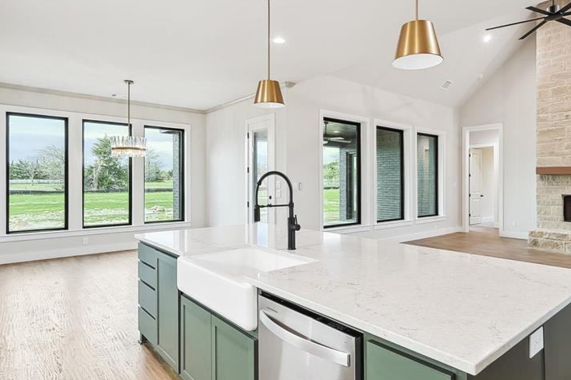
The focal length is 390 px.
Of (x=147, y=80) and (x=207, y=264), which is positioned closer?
(x=207, y=264)

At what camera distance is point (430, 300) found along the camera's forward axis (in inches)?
49.3

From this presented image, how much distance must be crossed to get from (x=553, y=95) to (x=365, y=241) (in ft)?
19.6

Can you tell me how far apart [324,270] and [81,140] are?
6005 millimetres

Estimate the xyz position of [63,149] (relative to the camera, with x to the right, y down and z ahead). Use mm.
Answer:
(-3504, -654, 6417)

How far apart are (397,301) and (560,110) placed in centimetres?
681

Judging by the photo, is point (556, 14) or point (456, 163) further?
point (456, 163)

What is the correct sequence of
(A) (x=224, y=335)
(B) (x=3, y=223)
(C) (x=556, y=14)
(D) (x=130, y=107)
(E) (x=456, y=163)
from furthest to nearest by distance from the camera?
(E) (x=456, y=163), (D) (x=130, y=107), (B) (x=3, y=223), (C) (x=556, y=14), (A) (x=224, y=335)

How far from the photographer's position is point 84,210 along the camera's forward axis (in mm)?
6624

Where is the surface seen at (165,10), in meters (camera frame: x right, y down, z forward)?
(-0.99, -1.49, 3.26)

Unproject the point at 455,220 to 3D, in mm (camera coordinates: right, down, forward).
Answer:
(3854, 697, 8485)

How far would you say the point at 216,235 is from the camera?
2.85 m

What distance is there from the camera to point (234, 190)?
22.6ft

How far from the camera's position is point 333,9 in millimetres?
3158

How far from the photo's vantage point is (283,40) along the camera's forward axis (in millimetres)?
3908

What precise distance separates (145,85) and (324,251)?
476 centimetres

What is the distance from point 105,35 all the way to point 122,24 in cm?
37

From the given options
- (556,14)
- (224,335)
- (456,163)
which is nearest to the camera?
(224,335)

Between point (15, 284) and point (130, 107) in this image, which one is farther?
point (130, 107)

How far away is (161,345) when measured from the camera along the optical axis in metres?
2.63

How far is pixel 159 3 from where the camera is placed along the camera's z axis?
313 cm

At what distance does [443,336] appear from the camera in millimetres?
961

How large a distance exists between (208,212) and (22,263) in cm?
300
